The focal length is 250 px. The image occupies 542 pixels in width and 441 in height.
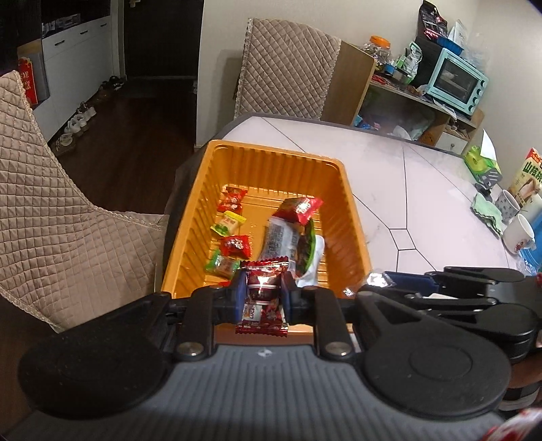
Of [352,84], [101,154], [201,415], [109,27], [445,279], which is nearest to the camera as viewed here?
[201,415]

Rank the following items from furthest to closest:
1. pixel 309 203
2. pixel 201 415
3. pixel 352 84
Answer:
pixel 352 84 → pixel 309 203 → pixel 201 415

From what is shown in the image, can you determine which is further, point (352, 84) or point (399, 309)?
point (352, 84)

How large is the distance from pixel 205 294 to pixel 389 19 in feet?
5.163

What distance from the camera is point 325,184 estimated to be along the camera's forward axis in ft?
1.307

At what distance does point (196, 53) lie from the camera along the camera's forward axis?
223.2cm

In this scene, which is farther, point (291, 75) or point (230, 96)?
point (230, 96)

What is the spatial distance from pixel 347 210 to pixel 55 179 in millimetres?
747

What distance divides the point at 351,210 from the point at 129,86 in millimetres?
2881

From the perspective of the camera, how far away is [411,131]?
126.6 cm

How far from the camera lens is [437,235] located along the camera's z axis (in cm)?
41.7

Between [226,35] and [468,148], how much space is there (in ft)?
5.157

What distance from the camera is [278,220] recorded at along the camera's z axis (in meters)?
0.344

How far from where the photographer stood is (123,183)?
134.1 cm

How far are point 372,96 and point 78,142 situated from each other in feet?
7.079

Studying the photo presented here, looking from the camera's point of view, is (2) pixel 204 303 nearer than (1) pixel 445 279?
Yes

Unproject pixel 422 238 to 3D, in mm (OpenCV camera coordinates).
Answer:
(295, 44, 405)

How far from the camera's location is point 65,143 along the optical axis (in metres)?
1.422

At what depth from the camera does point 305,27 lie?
0.884 meters

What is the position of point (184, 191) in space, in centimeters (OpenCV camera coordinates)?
(-12.5, -3.6, 38.3)

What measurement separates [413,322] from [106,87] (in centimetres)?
290.5

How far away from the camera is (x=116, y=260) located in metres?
0.608

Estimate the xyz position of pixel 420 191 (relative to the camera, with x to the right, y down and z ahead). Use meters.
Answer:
(0.362, -0.053, 0.504)
